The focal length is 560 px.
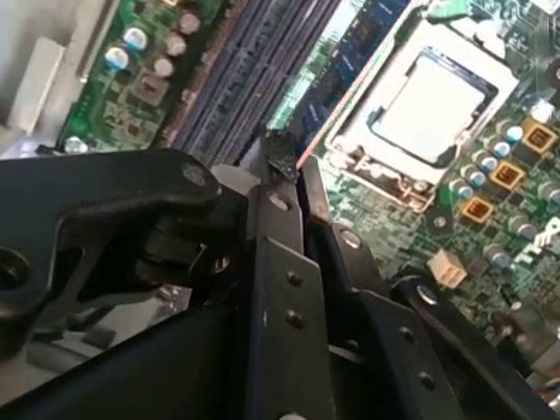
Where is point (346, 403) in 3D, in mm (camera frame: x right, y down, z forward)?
(10, 28, 83)

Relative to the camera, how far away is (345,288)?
10.9 cm

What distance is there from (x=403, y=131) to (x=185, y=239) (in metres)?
0.13

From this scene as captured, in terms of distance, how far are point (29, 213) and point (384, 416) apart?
58mm

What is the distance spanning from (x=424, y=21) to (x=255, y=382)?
0.546 feet

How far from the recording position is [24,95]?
21.2cm

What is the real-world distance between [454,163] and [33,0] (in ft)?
0.57

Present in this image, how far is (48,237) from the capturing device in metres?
0.08

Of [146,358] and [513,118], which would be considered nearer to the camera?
[146,358]

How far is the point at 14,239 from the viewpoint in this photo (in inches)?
2.86

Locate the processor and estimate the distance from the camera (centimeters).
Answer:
(427, 104), 21.3 centimeters

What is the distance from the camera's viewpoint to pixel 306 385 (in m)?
0.07

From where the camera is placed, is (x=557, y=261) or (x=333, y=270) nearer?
(x=333, y=270)

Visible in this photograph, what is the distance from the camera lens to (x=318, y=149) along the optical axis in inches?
8.79

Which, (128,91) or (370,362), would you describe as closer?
(370,362)

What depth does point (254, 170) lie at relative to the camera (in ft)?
0.46

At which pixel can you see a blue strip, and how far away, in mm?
(397, 0), 142 mm

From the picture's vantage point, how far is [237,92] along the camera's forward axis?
203mm

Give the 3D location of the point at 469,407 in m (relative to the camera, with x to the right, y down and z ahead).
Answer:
(0.033, 0.035, 0.100)
